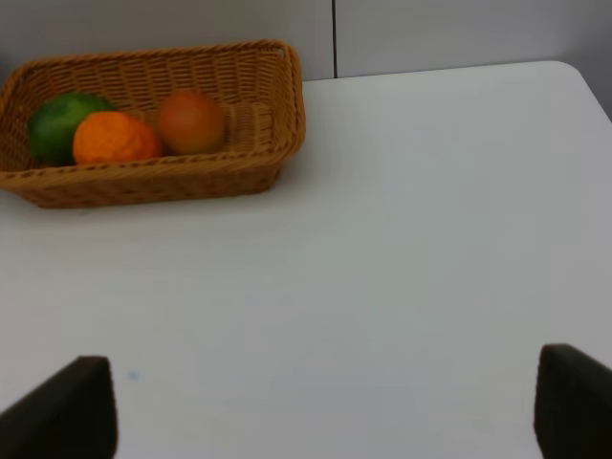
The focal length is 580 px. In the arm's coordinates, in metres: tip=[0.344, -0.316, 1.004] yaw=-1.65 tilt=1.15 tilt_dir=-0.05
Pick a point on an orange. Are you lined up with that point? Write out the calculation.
Orange: pixel (109, 136)
Going straight down, the gripper lands: below the image
Error right in the image ≈ -0.171 m
Error up in the image ≈ 0.337 m
Image right, in the arm's axes = (cos(yaw), sin(yaw)) = (cos(-1.65), sin(-1.65)) = (-0.079, -0.997)
Image up, in the arm's axes = (-sin(yaw), cos(yaw)) = (0.997, -0.079)
Move = error right × image right + error up × image up = -0.171 × (-0.079, -0.997) + 0.337 × (0.997, -0.079) = (0.349, 0.144) m
New position = tip + move = (0.344, -0.316) + (0.349, 0.144) = (0.693, -0.172) m
Length of the move = √(0.349² + 0.144²) = 0.378 m
Lined up (within 0.02 m)? 0.378 ≥ 0.02, so no
